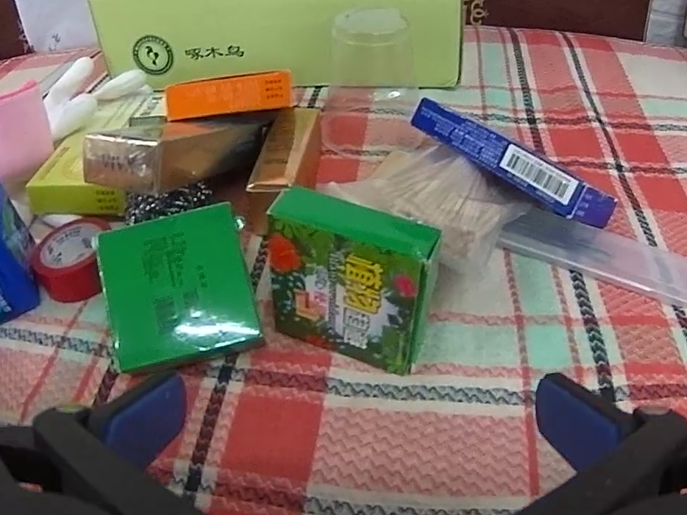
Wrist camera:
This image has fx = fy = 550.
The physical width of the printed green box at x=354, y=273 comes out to 64mm.
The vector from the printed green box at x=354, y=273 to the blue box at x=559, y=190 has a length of 110mm.
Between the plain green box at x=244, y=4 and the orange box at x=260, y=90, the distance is 129mm.
